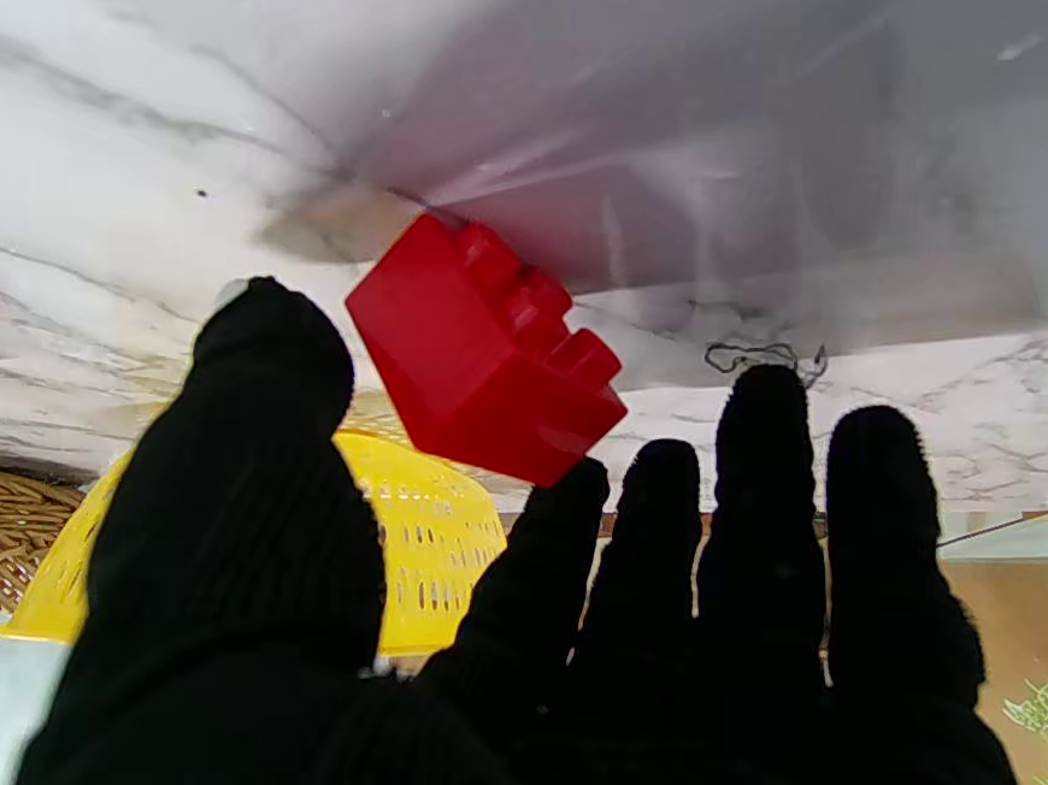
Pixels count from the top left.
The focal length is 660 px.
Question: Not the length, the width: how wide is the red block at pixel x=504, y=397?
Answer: 4.3 cm.

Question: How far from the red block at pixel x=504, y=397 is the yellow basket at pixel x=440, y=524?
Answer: 15.3 cm.

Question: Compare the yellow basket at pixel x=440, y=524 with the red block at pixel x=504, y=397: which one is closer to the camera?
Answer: The red block.

